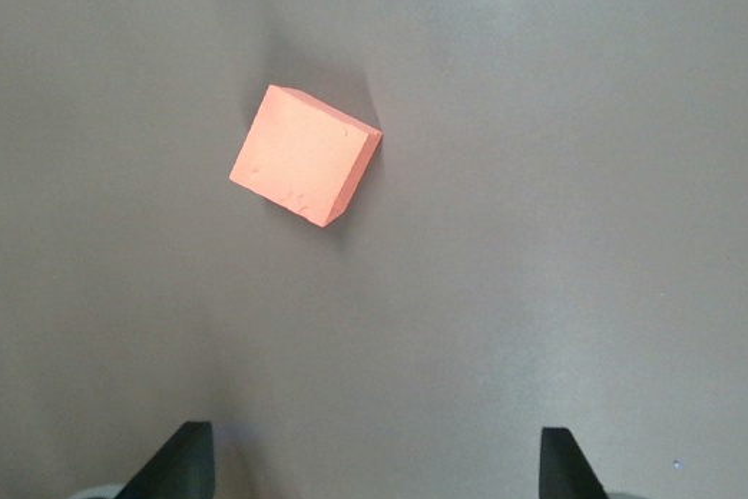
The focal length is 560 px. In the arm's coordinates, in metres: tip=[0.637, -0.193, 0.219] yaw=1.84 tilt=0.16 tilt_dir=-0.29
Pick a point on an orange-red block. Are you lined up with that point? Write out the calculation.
Orange-red block: pixel (304, 155)
Where the gripper would land: (424, 265)
Error right in the image ≈ -0.062 m
Error up in the image ≈ 0.079 m
Image right, in the arm's axes = (cos(yaw), sin(yaw)) = (cos(1.84), sin(1.84)) = (-0.266, 0.964)
Image up, in the arm's axes = (-sin(yaw), cos(yaw)) = (-0.964, -0.266)
Move = error right × image right + error up × image up = -0.062 × (-0.266, 0.964) + 0.079 × (-0.964, -0.266) = (-0.060, -0.081) m
Goal = tip + move = (0.637, -0.193) + (-0.060, -0.081) = (0.577, -0.274) m
Length of the move = √((-0.060)² + (-0.081)²) = 0.101 m
Lined up (within 0.02 m)? 0.101 ≥ 0.02, so no
